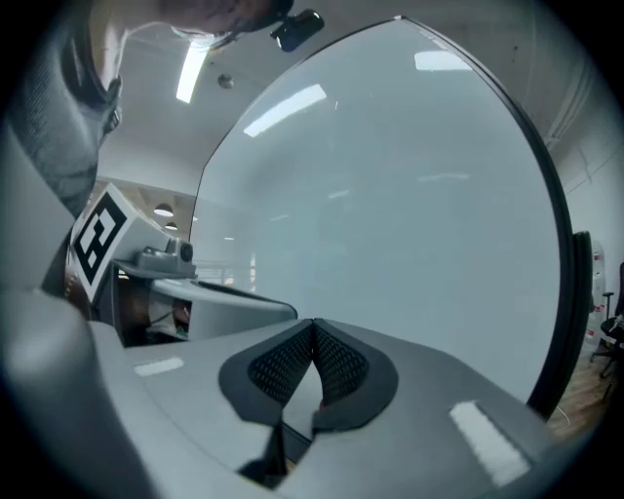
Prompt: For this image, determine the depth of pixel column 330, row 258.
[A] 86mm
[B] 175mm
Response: B

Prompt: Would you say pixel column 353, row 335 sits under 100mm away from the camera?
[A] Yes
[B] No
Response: A

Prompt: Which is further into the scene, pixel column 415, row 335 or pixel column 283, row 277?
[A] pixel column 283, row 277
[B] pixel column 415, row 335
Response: A

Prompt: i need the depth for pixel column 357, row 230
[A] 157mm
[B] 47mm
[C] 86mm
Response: A

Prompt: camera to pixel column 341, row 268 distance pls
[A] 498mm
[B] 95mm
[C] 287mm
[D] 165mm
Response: D

